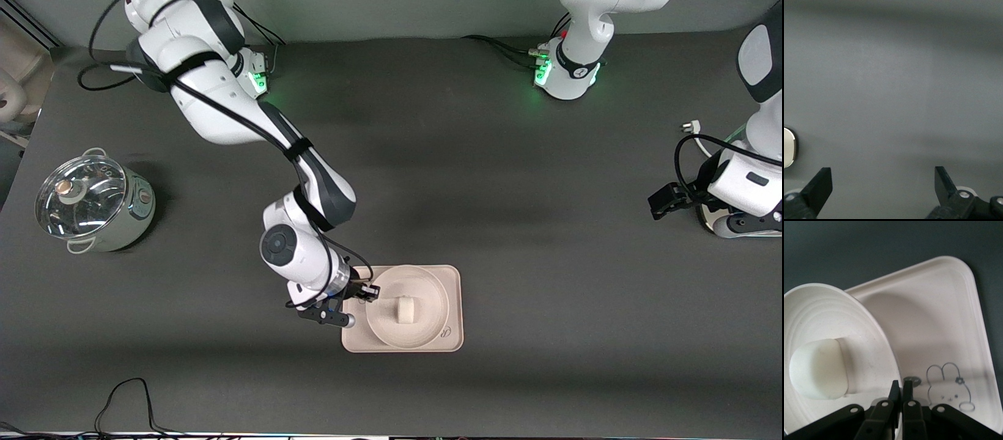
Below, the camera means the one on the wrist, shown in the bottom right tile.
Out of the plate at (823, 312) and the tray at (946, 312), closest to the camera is the plate.
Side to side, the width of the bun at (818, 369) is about 5.6 cm.
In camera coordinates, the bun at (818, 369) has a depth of 18.3 cm.
